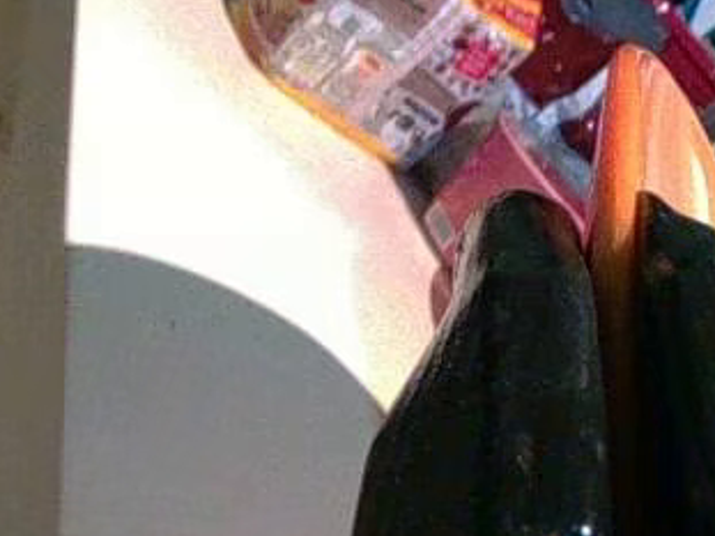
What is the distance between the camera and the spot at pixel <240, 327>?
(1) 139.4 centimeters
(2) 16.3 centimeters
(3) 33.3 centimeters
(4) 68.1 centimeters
(3)
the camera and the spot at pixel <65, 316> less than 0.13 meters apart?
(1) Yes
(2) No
(2)
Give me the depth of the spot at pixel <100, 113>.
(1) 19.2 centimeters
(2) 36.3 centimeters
(2)
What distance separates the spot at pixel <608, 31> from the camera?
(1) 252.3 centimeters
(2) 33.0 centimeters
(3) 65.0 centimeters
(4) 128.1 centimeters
(3)
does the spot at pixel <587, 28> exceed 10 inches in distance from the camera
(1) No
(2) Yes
(2)
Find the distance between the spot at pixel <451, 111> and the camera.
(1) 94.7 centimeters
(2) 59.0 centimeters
(2)
